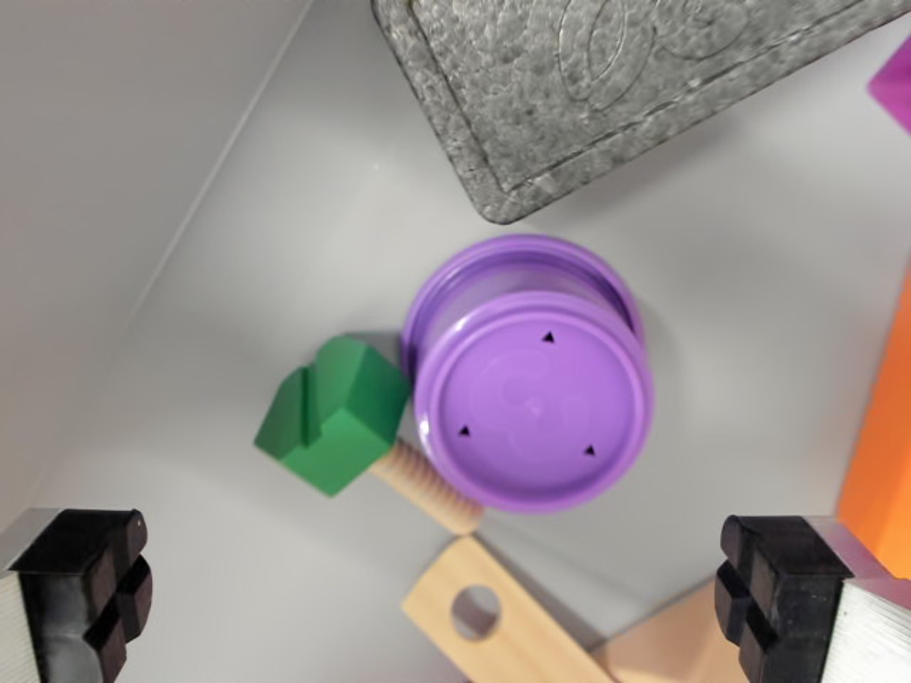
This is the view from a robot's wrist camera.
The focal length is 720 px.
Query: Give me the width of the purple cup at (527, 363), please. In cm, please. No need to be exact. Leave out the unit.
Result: 5
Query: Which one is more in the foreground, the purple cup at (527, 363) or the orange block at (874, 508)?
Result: purple cup
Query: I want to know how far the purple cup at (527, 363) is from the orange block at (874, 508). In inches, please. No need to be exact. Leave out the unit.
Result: 4
